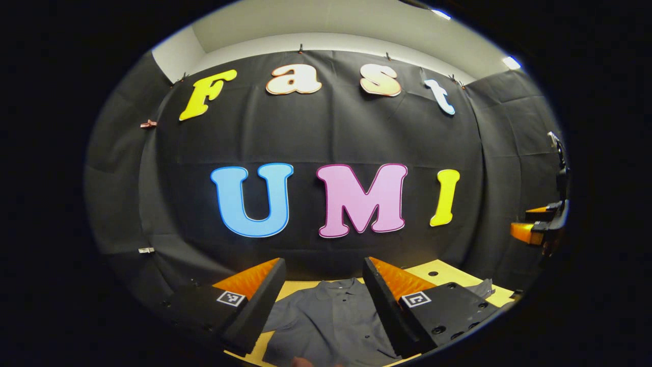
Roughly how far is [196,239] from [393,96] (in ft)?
3.88

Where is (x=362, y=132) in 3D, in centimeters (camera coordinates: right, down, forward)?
(14.4, -24.2, 59.1)

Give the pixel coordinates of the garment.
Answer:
(331, 316)

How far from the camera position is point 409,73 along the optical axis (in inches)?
23.12

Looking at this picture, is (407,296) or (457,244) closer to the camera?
(407,296)

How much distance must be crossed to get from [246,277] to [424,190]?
717 millimetres

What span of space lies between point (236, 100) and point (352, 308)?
3.534 ft

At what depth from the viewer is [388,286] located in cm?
8.3

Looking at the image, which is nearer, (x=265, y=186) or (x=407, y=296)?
(x=407, y=296)

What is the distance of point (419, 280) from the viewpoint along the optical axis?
81mm

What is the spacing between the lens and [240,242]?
0.59m

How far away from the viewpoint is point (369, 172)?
1.944 ft

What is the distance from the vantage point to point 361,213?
60.2cm

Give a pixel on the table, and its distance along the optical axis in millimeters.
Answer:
[443, 270], 576 millimeters

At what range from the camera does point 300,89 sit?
0.57 m

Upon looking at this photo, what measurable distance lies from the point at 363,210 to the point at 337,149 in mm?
278

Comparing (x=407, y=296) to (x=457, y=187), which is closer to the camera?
(x=407, y=296)

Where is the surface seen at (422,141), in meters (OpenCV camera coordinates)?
(0.425, -0.226, 0.599)

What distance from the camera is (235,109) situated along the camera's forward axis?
54.4 centimetres
